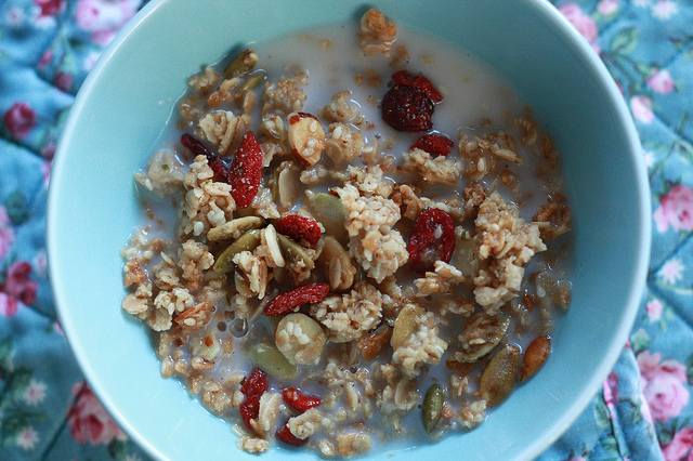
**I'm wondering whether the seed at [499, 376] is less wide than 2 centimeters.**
Yes

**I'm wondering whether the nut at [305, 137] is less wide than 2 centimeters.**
Yes

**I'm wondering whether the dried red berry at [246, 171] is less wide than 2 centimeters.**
Yes

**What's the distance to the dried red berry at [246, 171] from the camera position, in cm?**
Approximately 22.4 centimeters

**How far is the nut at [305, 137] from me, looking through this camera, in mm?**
Approximately 226 millimeters

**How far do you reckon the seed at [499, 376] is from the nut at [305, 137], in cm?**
Approximately 7.2 centimeters

